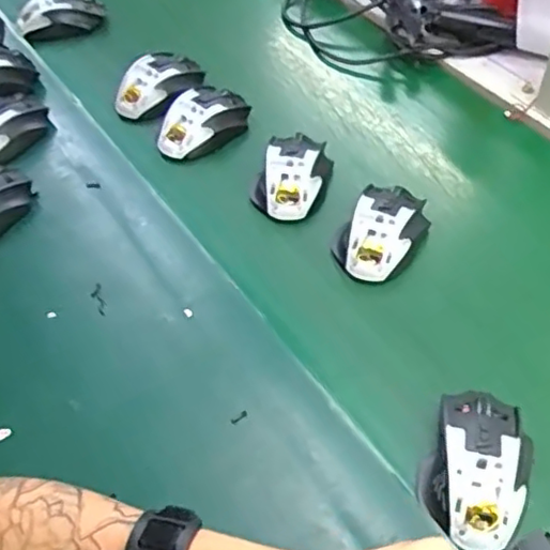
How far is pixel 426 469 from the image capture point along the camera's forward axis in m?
0.486

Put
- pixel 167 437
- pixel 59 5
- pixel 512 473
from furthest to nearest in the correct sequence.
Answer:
pixel 59 5, pixel 167 437, pixel 512 473

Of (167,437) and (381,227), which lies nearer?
(167,437)

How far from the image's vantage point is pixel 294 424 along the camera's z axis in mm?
520

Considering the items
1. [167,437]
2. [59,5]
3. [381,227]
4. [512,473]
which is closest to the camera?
[512,473]

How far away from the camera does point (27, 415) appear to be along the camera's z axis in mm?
525

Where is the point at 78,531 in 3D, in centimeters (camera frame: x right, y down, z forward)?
(-11.3, 14.7, 38.5)

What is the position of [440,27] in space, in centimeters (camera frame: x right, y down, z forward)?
(20.9, -31.3, 84.1)

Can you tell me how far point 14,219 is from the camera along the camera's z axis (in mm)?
653

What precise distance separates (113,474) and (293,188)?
0.322 m

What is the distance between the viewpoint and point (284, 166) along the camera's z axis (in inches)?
26.39

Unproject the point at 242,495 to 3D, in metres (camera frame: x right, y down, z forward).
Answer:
(-0.024, 0.161, 0.484)

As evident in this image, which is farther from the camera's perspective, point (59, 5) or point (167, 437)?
point (59, 5)

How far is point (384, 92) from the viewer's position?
834mm

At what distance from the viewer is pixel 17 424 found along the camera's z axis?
0.522 metres

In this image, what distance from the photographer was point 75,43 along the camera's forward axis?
89.6 centimetres

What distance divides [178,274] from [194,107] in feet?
0.713

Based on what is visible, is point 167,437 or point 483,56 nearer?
point 167,437

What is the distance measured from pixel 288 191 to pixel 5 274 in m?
0.279

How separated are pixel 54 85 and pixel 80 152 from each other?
0.497 ft

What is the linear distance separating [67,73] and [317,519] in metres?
0.668

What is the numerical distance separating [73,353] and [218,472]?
166mm

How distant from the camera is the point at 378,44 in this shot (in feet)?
2.868
